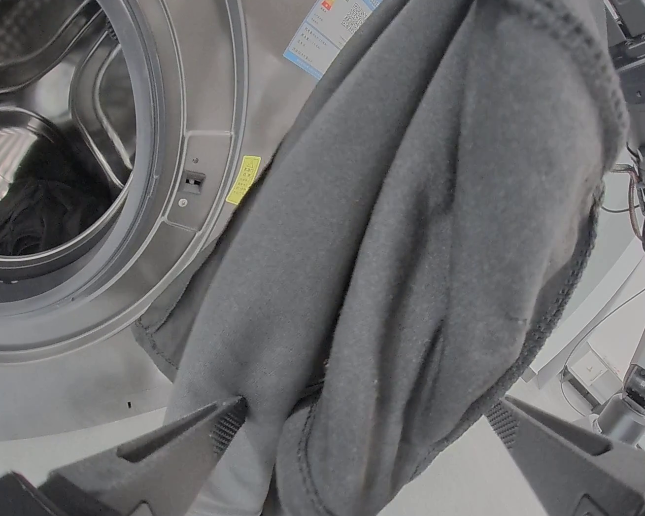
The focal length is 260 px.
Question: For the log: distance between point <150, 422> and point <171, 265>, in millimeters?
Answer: 353

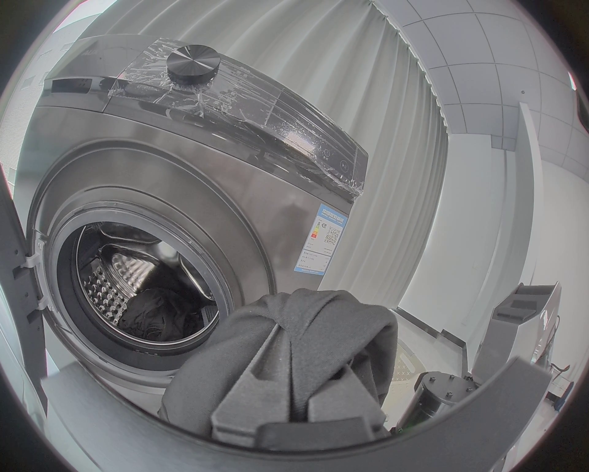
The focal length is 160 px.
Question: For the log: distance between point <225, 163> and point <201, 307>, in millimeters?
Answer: 492

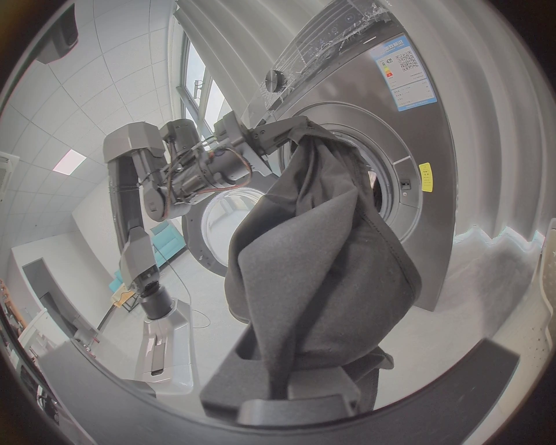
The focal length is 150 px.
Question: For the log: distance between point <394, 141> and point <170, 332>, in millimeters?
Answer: 614

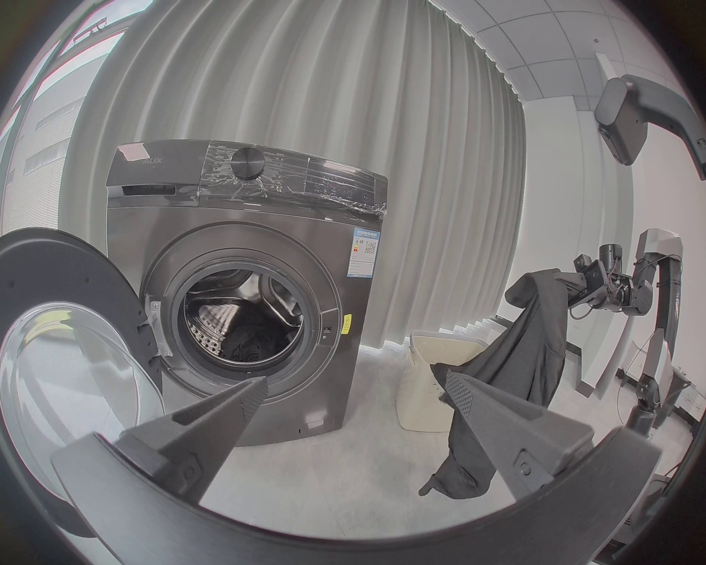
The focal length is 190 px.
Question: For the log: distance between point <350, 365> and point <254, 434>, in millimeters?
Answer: 379

